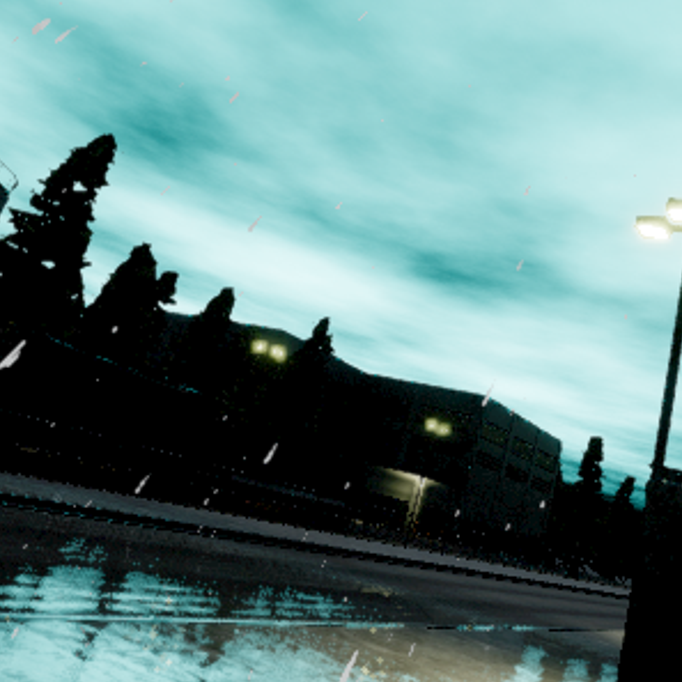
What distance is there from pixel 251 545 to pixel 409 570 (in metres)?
11.3

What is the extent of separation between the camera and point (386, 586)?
29592 millimetres

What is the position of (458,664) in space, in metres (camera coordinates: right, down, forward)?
(2.65, 6.76, 16.65)

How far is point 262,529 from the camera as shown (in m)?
35.8

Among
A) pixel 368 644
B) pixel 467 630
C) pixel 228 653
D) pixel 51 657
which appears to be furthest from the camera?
pixel 467 630

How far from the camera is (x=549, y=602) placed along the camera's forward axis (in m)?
43.1

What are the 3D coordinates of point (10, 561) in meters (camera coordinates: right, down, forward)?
(-6.32, 4.18, 16.50)

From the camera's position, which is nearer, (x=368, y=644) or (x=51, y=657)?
(x=51, y=657)

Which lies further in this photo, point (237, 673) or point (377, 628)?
point (377, 628)

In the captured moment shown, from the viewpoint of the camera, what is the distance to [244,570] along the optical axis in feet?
78.1

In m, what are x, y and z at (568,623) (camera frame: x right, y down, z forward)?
(10.62, 12.67, 34.62)

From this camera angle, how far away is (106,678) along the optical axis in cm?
1003

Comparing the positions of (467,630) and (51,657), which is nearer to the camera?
(51,657)

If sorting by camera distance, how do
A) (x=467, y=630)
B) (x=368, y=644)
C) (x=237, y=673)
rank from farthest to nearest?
(x=467, y=630), (x=368, y=644), (x=237, y=673)

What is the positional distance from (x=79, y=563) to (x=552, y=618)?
78.4ft

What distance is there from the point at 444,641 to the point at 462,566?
3135 centimetres

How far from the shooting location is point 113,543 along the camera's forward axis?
22.3 meters

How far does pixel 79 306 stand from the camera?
278ft

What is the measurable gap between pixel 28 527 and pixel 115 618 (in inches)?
370

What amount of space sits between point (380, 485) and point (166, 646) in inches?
2496

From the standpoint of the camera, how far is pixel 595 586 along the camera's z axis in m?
73.5

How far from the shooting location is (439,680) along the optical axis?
14.7m

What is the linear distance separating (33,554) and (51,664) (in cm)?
837
